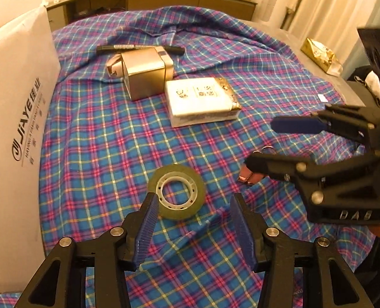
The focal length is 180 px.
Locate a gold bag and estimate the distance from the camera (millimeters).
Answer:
(321, 54), 374 millimeters

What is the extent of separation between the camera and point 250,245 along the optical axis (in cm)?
7.0

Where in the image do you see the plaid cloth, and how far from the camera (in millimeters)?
(102,138), 169 millimeters

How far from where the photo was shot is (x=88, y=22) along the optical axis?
29.9 cm

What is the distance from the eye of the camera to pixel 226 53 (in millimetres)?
277

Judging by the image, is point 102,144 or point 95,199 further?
point 102,144

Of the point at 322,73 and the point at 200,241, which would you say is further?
the point at 322,73

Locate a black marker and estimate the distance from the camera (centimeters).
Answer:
(109, 48), 19.3 centimeters

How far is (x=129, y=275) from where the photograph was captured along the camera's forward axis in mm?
107

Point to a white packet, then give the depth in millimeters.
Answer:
(201, 100), 177 millimeters

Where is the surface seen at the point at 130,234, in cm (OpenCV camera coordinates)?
(-2.8, 3.8, 7.5)

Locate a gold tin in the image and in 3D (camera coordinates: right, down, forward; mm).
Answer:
[144, 73], at (-48, -84, 171)

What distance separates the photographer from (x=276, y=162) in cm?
11.7

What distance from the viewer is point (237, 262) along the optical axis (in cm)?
12.5

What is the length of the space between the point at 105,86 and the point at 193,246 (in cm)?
21.3

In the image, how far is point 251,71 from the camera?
0.912 feet

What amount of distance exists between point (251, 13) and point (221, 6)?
1.096ft

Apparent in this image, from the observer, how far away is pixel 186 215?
0.454 ft

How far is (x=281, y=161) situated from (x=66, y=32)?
1.611ft

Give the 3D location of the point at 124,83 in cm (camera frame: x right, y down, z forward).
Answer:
(-8.6, -9.3, 21.4)

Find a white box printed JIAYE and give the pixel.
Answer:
(5, 131)

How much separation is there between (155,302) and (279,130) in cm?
19.6

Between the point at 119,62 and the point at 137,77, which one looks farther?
the point at 119,62
